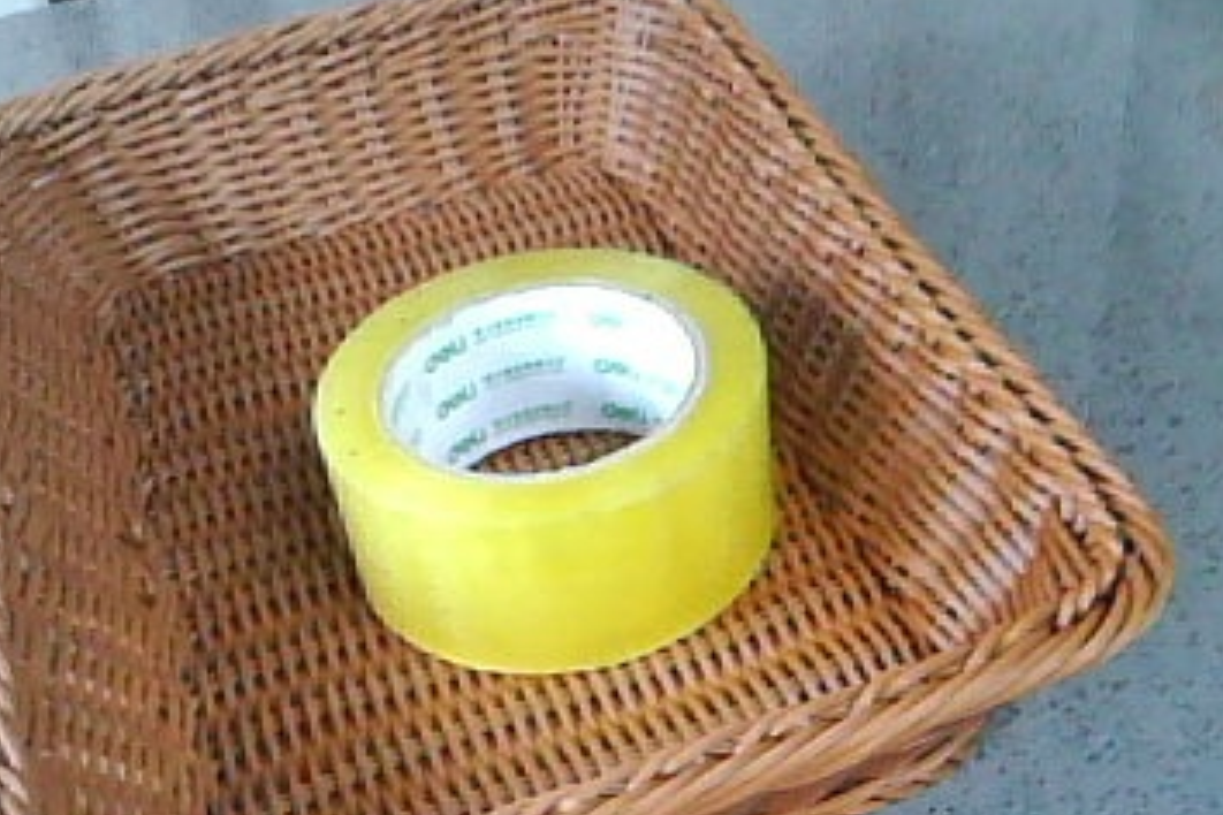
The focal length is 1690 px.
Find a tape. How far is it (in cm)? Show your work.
Location: (589, 564)
Edges: (329, 477), (767, 446)
Size in the image = sqrt((767 - 329)^2 + (477 - 446)^2) = 439 px
Actual size ≈ 10.1 cm
Depth = focal length * actual size / size in the image = 1690 * 10.1 / 439 = 38.9 cm
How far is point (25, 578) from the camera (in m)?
0.376
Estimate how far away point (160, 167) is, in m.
0.523
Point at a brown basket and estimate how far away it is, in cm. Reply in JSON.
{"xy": [205, 761], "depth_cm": 39.2}
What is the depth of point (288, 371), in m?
0.496
